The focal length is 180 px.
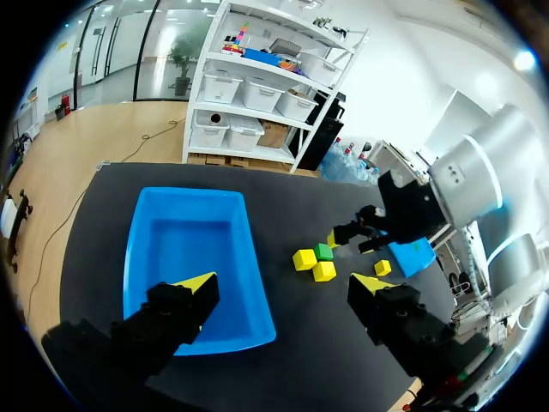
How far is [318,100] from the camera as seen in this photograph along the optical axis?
1551 mm

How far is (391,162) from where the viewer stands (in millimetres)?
2541

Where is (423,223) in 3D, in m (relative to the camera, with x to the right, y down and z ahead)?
(0.182, 0.018, 0.183)

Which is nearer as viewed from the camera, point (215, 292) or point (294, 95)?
point (215, 292)

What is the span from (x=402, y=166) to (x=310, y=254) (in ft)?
9.40

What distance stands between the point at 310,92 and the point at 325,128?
463 millimetres

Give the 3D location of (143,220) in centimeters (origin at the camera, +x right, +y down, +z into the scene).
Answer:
(-20.8, 1.5, 21.2)

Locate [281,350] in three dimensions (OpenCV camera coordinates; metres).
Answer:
(-0.002, 0.213, 0.213)

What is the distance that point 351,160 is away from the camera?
1.83 meters

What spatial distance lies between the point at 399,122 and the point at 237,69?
2.53m

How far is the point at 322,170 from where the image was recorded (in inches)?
81.84

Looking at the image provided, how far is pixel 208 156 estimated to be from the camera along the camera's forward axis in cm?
148.4

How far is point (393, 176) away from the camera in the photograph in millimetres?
231

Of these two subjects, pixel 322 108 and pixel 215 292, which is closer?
pixel 215 292

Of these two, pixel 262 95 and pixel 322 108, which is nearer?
pixel 262 95

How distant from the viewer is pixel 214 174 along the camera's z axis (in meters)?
0.40

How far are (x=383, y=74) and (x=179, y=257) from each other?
2.77 m

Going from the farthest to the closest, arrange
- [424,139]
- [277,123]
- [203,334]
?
[424,139] > [277,123] > [203,334]

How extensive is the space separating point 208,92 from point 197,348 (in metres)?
1.42

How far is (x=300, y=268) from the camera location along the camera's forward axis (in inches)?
12.50

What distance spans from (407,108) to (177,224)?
3290mm

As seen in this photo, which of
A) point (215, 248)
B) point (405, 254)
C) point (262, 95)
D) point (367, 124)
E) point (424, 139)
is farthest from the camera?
point (424, 139)

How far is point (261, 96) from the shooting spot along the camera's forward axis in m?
1.18
